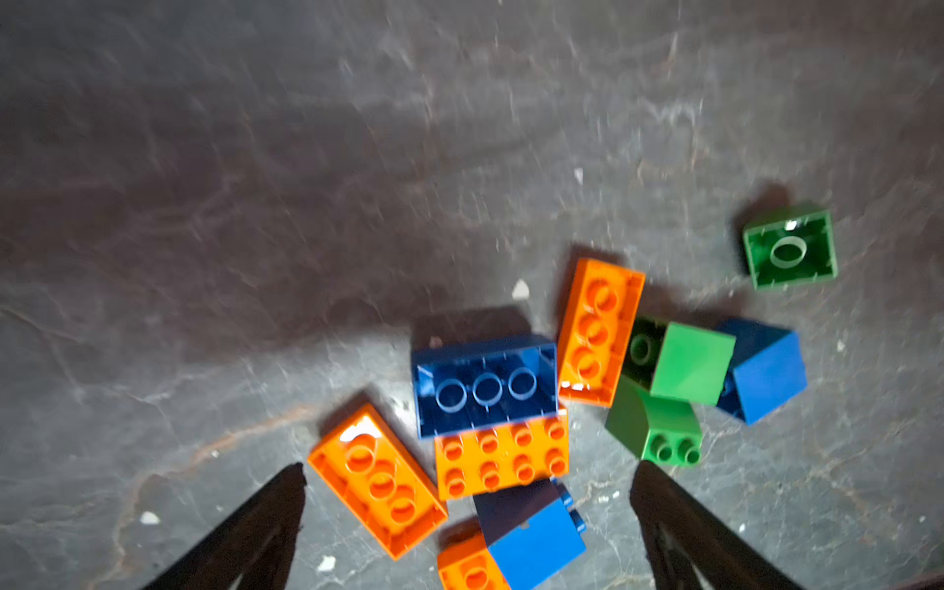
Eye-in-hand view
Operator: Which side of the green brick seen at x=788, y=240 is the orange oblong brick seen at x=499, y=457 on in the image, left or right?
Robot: left
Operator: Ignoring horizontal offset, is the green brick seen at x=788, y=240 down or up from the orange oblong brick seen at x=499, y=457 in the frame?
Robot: up
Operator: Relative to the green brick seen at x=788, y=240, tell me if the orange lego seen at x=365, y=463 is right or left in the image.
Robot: left
